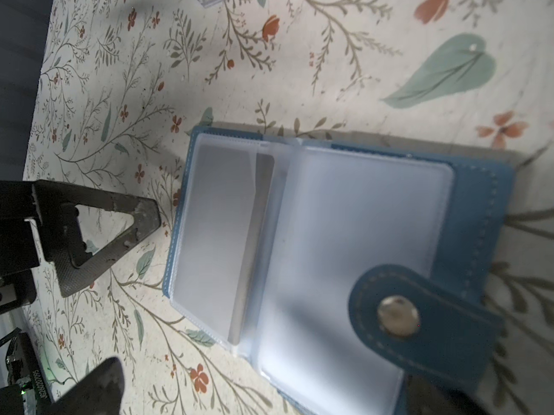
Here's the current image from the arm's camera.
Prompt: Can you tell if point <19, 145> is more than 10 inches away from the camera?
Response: yes

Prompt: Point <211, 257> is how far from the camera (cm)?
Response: 14.8 centimeters

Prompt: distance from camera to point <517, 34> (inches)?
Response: 3.6 inches

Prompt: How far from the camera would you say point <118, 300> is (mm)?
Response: 230 millimeters

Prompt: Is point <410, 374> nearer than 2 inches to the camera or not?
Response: no

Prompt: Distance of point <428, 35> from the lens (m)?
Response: 0.106 meters

